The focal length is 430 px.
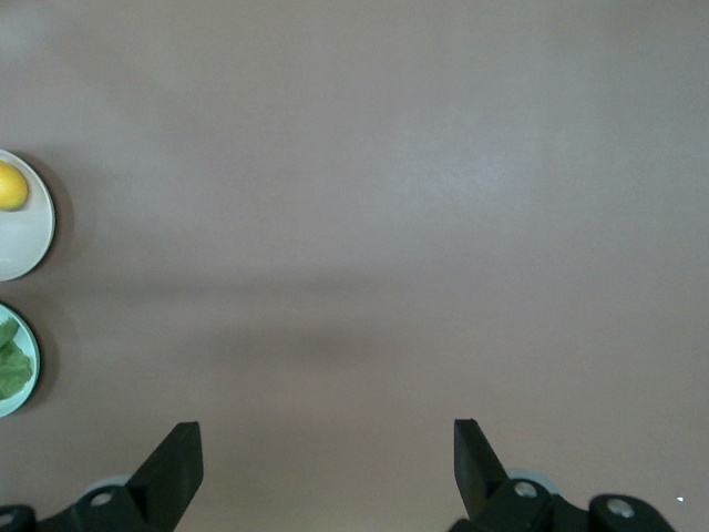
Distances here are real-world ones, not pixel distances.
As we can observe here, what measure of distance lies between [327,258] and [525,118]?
33.8 centimetres

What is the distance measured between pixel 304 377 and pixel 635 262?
508 mm

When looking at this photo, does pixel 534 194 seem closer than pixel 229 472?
Yes

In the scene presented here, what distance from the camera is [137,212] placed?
0.644 m

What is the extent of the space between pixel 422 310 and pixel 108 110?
550 mm

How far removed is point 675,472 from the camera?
0.633 metres

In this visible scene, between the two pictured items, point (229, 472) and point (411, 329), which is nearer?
point (411, 329)

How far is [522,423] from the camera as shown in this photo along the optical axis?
2.108 feet

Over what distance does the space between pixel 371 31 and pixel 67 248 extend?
1.838 feet

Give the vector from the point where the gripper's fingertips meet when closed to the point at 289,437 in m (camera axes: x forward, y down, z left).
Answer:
(0.510, 0.208, 0.096)

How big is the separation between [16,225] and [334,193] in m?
0.489

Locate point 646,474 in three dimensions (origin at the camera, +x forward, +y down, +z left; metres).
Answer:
(0.637, 0.311, -0.434)

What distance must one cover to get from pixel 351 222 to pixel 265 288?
0.164 meters

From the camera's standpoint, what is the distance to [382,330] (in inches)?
25.19

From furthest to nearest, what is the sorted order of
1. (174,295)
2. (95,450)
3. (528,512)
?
(95,450), (174,295), (528,512)

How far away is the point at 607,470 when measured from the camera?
64.1 centimetres

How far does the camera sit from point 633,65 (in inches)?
22.17

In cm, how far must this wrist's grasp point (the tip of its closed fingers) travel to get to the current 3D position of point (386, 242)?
47.1

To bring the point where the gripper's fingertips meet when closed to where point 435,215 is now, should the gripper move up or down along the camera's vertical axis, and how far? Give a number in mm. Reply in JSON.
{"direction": "up", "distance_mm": 134}

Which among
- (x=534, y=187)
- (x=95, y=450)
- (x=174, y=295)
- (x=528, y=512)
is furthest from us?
(x=95, y=450)

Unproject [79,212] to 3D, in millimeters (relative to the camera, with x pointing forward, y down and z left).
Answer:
(651, -85, 426)

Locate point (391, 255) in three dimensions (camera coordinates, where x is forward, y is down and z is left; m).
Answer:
(0.624, -0.018, -0.050)

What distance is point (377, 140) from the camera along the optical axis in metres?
0.603

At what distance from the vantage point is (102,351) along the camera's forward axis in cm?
67.8

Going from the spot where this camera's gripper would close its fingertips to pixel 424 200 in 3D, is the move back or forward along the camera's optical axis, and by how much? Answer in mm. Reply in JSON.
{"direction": "forward", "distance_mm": 446}

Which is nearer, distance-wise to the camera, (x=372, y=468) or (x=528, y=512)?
(x=528, y=512)

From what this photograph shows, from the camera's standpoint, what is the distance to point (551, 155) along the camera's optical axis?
587 mm
